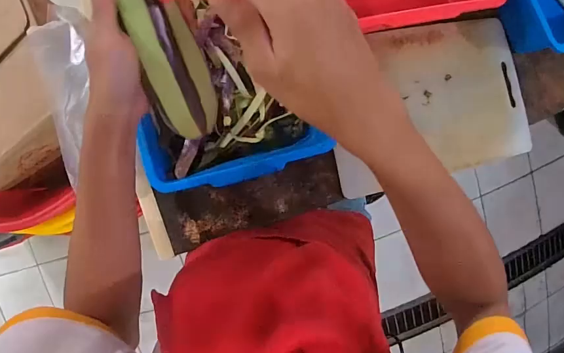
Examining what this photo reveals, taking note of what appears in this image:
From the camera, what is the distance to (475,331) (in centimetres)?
29.2

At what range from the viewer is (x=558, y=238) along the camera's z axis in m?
1.628

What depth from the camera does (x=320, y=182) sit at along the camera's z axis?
0.587 metres

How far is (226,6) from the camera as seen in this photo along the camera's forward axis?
0.247 meters

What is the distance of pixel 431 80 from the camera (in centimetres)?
58.0

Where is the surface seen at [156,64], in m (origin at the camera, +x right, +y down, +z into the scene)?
(-0.096, -0.087, 0.295)

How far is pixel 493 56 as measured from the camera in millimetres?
592

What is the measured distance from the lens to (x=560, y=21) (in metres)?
0.612

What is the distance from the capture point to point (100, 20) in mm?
269

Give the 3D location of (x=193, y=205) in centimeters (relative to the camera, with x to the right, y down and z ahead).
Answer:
(-12.7, 4.2, 57.3)

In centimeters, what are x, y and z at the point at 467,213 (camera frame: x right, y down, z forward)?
(14.4, 2.8, 28.6)

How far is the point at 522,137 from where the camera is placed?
60.8 cm
